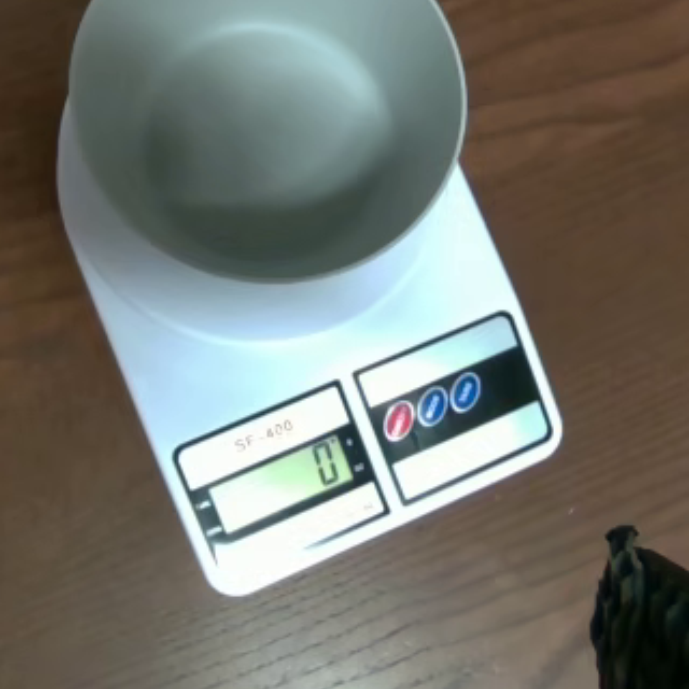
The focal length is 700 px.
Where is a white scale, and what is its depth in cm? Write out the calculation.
Pixel: (343, 392)
Edges: (122, 367), (484, 223)
Apparent size = √((484 - 122)² + (367 - 223)²) = 390 px
Physical size ≈ 15.0 cm
Depth = focal length × physical size / apparent size = 700 × 15.0 / 390 = 26.9 cm
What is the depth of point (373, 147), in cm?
25.2
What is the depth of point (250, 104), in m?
0.254
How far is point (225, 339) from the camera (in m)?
0.251
